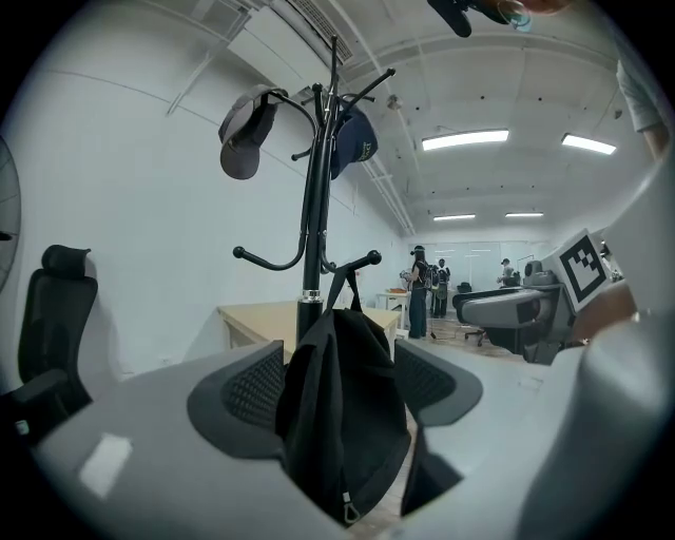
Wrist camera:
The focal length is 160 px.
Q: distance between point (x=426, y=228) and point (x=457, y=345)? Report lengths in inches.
170.5 inches
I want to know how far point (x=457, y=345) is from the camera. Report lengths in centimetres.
194.0 centimetres
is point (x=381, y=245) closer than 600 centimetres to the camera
yes
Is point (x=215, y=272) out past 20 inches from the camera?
yes
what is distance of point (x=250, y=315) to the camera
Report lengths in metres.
0.865 metres
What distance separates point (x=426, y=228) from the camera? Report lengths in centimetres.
516.3 centimetres
